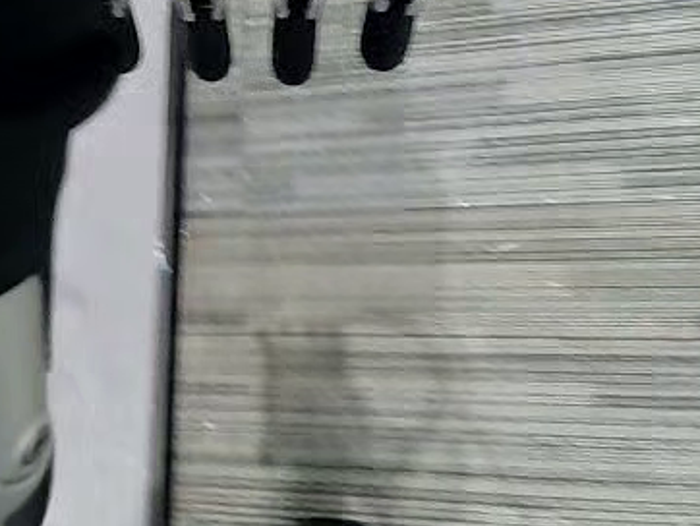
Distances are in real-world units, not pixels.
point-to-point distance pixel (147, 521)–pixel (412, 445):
26 cm
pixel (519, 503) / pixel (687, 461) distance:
15 cm
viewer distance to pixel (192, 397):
64 cm
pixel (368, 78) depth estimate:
68 cm
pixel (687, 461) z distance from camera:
60 cm
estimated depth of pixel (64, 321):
42 cm
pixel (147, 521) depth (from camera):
59 cm
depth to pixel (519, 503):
60 cm
